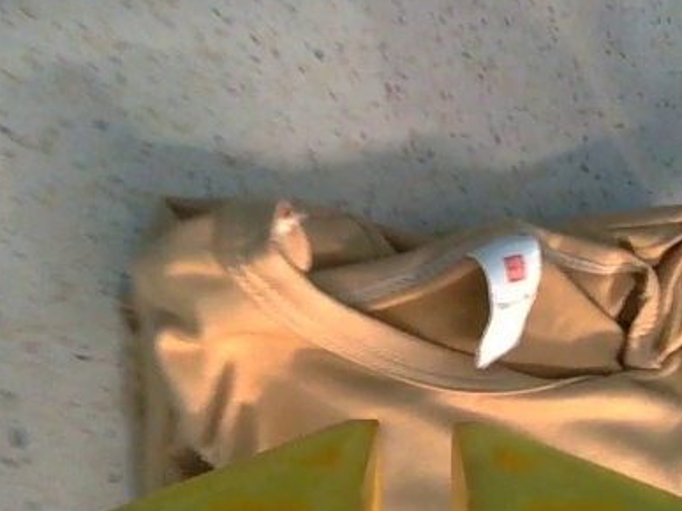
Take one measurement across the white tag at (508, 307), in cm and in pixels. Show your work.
Real size: about 3.5 cm
Opposite edges: (504, 239), (511, 348)
Apparent size = sqrt((511 - 504)^2 + (348 - 239)^2) = 109 px
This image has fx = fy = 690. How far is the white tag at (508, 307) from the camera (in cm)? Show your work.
Depth = focal length * real size / apparent size = 690 * 3.5 / 109 = 22.2 cm
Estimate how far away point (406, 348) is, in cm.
19.6
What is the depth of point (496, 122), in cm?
26.6
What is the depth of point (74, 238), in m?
0.198
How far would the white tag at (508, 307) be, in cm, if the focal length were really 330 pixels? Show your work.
Depth = focal length * real size / apparent size = 330 * 3.5 / 109 = 10.6 cm
